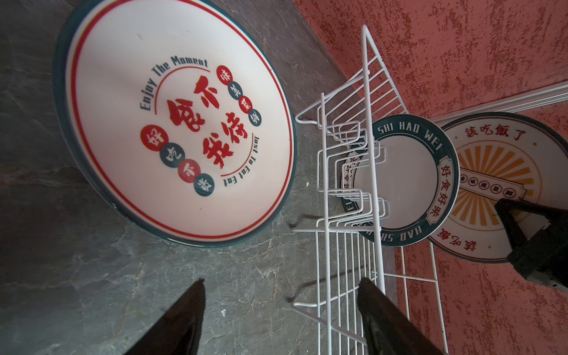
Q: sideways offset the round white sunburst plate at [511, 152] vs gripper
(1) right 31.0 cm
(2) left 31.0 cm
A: 1
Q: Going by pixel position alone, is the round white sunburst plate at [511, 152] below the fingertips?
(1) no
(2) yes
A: 1
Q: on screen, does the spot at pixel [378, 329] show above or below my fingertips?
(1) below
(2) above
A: 1
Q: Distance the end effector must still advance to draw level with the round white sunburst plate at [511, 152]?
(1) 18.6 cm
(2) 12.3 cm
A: 1
